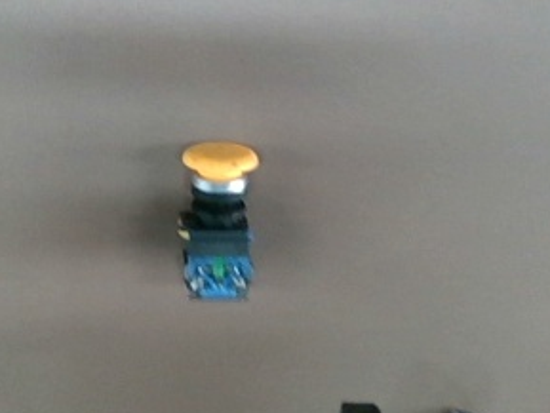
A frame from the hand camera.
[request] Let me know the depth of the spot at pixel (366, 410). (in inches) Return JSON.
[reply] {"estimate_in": 5.7}
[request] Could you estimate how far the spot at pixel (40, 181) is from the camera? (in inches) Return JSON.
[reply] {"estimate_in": 15.4}
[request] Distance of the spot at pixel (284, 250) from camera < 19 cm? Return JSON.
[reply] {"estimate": false}
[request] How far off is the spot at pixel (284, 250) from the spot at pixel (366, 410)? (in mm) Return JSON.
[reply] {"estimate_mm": 280}
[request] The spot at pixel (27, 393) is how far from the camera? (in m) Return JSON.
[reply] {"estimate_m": 0.432}
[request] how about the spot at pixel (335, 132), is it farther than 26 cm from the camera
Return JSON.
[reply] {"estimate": true}
